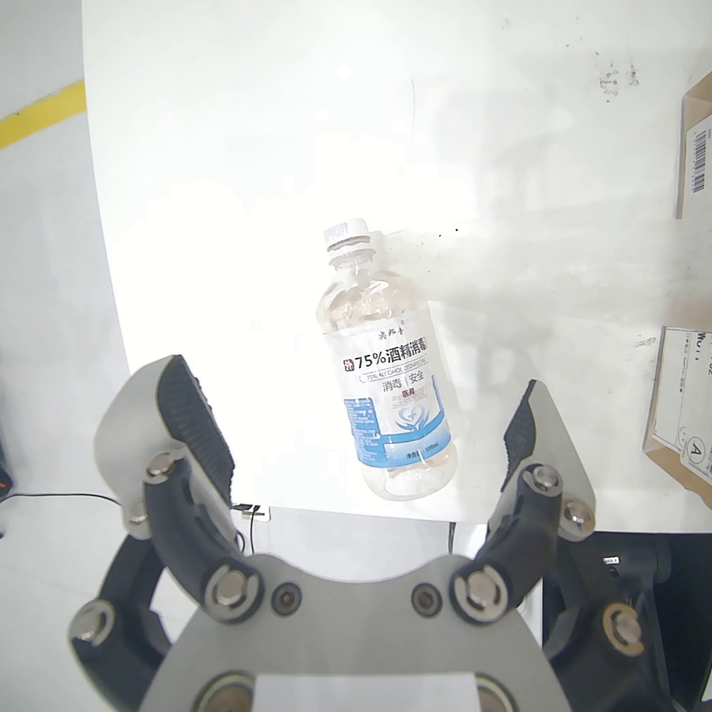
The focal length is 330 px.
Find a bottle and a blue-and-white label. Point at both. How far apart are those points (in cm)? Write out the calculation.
Bottle: pixel (375, 322), depth ≈ 18.4 cm
Blue-and-white label: pixel (388, 367), depth ≈ 18.9 cm
Difference across the image ≈ 2.6 cm
Depth difference = 18.9 − 18.4 = 0.5 cm
Straight-line distance = √(difference across the image² + depth difference²) = √(2.6² + 0.5²) = 2.6 cm
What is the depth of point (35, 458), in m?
1.262
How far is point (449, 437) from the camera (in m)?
0.216
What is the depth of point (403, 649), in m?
0.050
